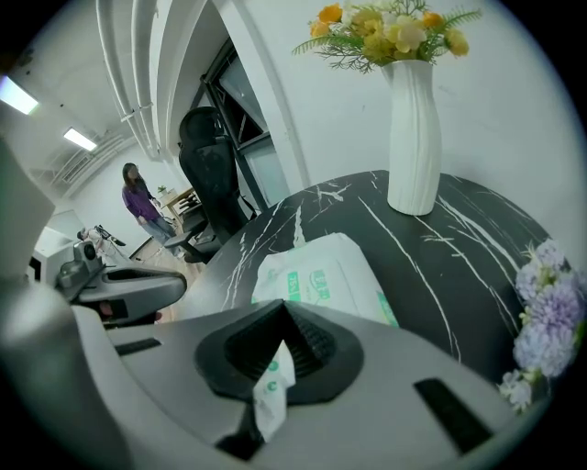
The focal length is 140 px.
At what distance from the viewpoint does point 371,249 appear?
0.181 meters

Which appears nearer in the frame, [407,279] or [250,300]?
[407,279]

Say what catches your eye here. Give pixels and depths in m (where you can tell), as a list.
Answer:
- pack (321,274): 0.120 m
- person (137,196)

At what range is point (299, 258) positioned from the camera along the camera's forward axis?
0.491ft

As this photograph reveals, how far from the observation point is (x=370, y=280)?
4.23 inches

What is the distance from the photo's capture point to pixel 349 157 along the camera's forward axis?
0.450m

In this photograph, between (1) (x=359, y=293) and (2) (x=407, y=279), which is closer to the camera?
(1) (x=359, y=293)

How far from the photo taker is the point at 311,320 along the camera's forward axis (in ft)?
0.254

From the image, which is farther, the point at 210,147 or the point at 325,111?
the point at 210,147

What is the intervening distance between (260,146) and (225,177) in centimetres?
59.9

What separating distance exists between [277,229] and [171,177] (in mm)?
4151

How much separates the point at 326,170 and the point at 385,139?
26.5 cm

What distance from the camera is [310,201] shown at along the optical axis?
34.4 centimetres

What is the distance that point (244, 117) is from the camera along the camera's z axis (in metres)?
1.157

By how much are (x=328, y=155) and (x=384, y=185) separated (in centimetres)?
29.7

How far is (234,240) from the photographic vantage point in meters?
0.318

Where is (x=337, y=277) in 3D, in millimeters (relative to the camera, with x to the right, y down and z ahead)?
(44, 38, 114)

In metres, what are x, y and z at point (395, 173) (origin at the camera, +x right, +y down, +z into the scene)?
(0.183, -0.104, 0.188)
